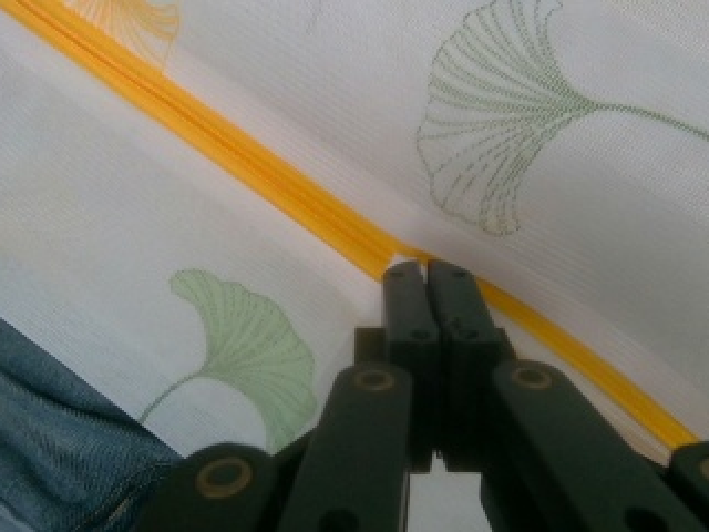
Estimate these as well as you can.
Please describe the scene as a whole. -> A dark gripper reaches over a white textile decorated with fan-shaped leaves in green and orange. A yellow-orange zipper-like strip runs diagonally across the textile, and the gripper's tips are positioned at it. Part of a blue denim item appears in the lower left corner.
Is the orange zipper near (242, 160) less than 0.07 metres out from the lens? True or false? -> False.
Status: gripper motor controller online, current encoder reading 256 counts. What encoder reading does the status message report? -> The reported encoder reading is 256 counts.
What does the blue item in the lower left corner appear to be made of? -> Denim fabric
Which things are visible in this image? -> The image shows a dark gripper, white fabric with leaf designs, a yellow-orange zipper and some blue denim.
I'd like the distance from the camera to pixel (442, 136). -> 0.109 metres.
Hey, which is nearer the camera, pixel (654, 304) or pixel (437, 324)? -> Pixel (437, 324).
